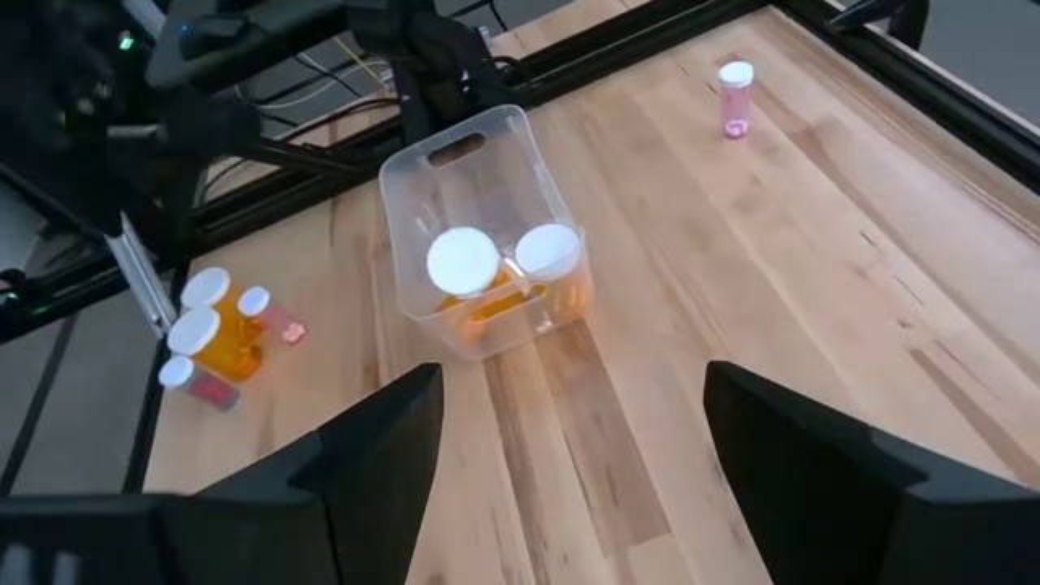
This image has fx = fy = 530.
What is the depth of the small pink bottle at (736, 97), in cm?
45.3
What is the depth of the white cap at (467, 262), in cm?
33.6
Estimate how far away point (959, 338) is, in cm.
32.4
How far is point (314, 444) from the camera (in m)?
0.070
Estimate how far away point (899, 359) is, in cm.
32.8
